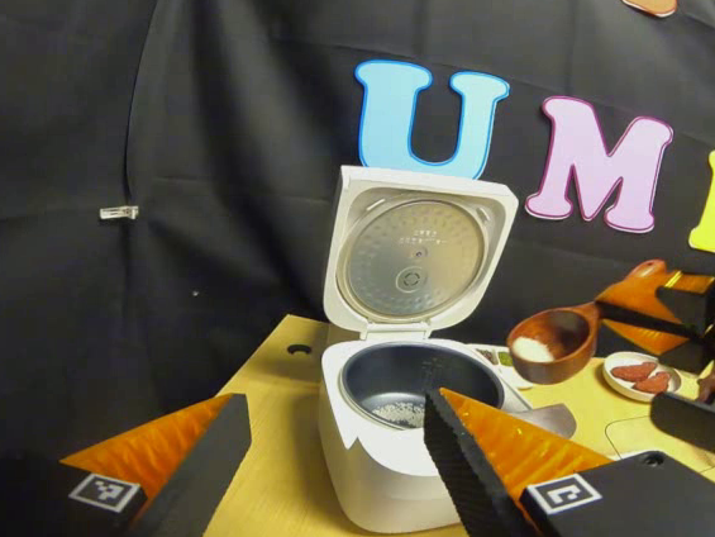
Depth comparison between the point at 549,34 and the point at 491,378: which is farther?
the point at 549,34

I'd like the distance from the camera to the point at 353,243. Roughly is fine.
around 48 cm

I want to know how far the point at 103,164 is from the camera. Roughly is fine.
around 71 cm

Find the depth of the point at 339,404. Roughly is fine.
around 42 cm

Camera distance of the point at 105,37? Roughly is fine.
around 58 cm

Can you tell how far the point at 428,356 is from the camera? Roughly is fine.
around 56 cm

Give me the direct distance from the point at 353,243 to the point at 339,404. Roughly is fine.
around 21 cm

